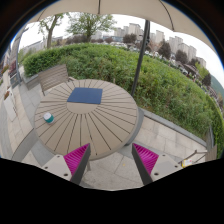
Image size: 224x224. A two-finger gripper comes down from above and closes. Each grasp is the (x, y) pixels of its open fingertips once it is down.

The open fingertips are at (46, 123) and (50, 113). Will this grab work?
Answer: Yes

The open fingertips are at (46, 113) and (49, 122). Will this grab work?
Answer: No

